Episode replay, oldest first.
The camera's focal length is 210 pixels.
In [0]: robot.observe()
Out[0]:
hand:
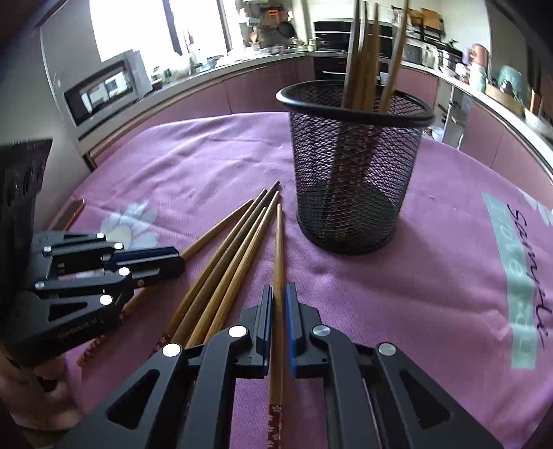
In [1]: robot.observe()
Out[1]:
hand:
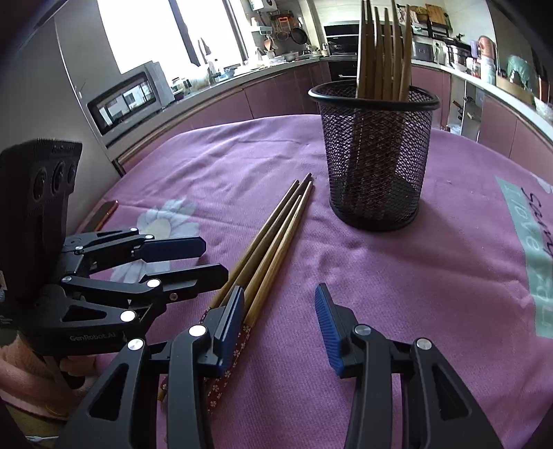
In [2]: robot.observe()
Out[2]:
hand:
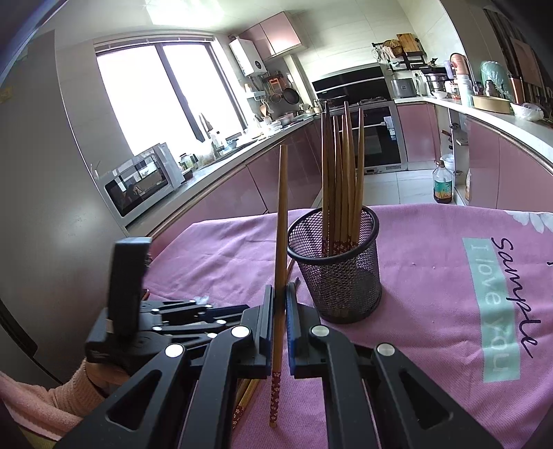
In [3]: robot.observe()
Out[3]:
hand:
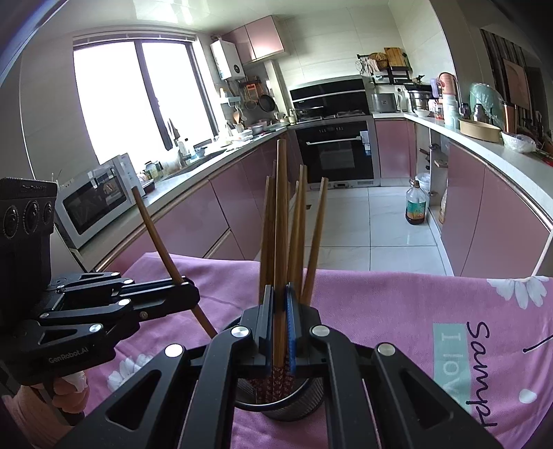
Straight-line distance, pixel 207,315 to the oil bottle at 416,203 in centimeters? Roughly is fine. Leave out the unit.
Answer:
155
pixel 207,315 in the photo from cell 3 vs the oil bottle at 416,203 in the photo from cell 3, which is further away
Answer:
oil bottle at 416,203 in the photo from cell 3
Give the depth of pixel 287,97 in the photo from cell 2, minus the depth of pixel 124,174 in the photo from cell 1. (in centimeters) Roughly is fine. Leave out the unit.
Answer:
176
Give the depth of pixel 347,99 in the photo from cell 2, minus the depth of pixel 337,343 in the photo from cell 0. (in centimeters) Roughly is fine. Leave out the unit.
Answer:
186
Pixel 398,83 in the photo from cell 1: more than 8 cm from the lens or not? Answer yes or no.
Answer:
Yes
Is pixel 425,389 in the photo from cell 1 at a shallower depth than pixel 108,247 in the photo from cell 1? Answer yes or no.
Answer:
Yes
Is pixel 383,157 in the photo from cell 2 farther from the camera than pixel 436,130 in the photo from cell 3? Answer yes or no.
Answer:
Yes
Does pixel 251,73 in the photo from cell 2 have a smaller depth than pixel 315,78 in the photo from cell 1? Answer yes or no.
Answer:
No
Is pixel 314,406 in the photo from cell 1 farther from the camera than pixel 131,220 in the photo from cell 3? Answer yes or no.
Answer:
No
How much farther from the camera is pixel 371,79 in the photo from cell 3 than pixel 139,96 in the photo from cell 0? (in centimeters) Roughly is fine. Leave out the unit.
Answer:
114
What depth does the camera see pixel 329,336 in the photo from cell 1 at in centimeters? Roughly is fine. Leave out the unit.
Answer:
8
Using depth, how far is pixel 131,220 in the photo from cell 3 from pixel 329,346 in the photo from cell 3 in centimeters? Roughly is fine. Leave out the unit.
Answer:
78
